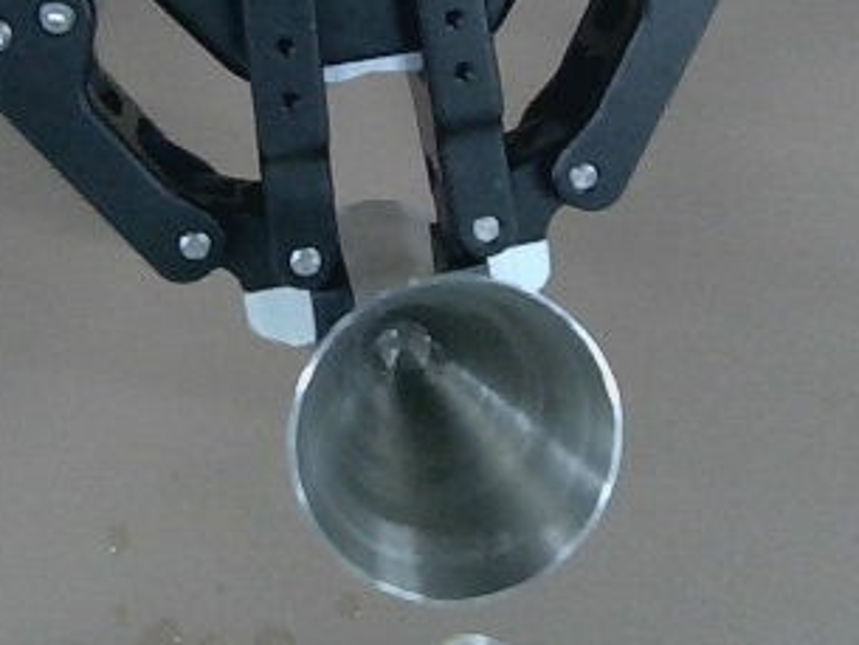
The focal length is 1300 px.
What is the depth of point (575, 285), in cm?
39.8
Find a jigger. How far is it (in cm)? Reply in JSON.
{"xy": [457, 418], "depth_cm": 22.9}
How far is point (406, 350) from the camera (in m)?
0.247
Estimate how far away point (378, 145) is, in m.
0.404
